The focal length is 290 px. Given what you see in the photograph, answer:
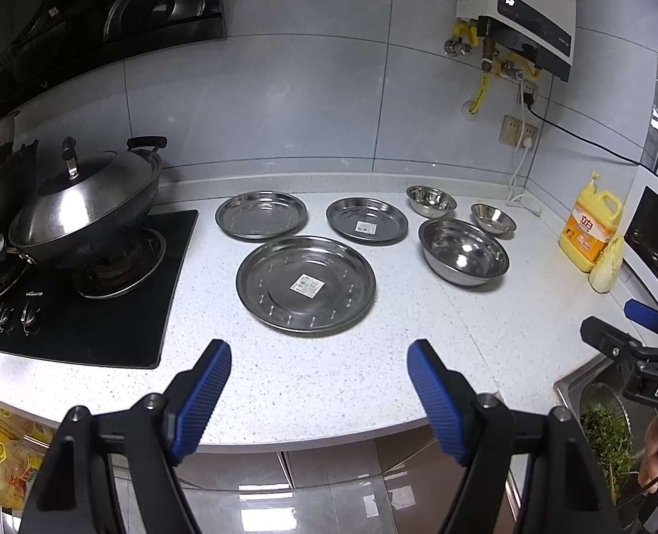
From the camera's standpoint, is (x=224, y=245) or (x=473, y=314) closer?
(x=473, y=314)

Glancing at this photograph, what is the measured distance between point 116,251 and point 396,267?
1.596 ft

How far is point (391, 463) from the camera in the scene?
74.3 centimetres

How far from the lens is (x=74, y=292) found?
368 mm

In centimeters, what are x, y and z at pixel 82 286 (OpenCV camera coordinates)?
(-44.0, 3.6, 37.4)

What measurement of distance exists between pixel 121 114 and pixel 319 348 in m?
0.66

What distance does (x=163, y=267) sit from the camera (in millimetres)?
447

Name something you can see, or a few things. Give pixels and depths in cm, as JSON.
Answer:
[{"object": "large plate", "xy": [306, 285], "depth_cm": 45.1}, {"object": "large bowl", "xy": [463, 252], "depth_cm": 54.1}, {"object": "speckled table", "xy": [324, 380], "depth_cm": 32.8}]

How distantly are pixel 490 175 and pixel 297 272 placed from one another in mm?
705

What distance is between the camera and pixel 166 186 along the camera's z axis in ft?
1.97

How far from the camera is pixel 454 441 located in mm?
67

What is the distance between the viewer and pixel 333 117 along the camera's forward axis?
1.966 feet

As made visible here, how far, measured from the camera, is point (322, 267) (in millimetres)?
485

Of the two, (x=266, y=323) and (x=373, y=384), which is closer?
(x=373, y=384)

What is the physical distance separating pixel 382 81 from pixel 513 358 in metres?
0.62

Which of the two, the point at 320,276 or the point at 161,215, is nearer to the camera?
the point at 320,276

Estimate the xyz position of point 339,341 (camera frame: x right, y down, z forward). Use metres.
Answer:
(0.015, 0.099, 0.373)

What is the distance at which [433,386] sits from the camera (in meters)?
0.09
